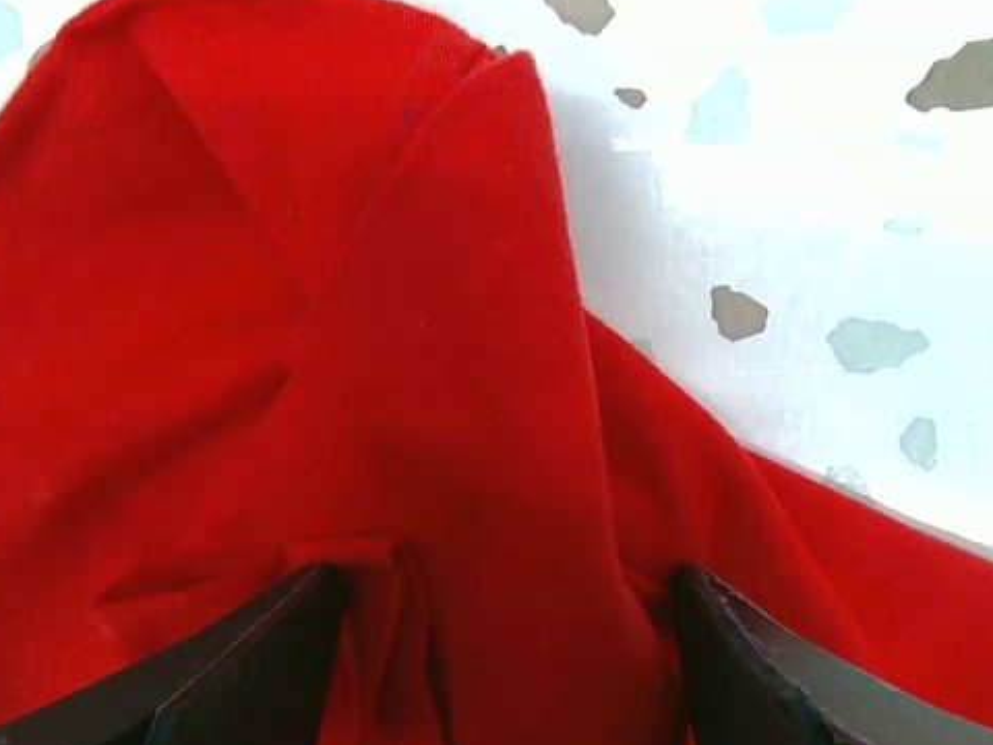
Fingertips to the red cloth @ (x=230, y=319), what's the distance? -> around 6.8 centimeters
